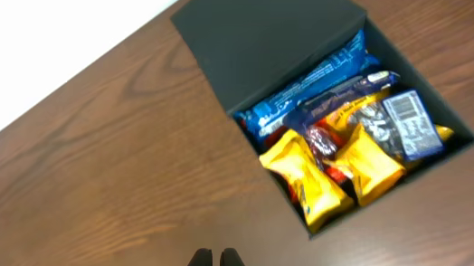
Query: Does nudging the white barcode packet at (403, 105) toward the right edge of the picture mean closing in on the yellow snack packet at (289, 158) sideways?
Result: no
Query: Suppose the yellow snack packet at (289, 158) and the white barcode packet at (403, 105) trade spots. Would the yellow snack packet at (289, 158) then be the one farther right in the image?
Result: yes
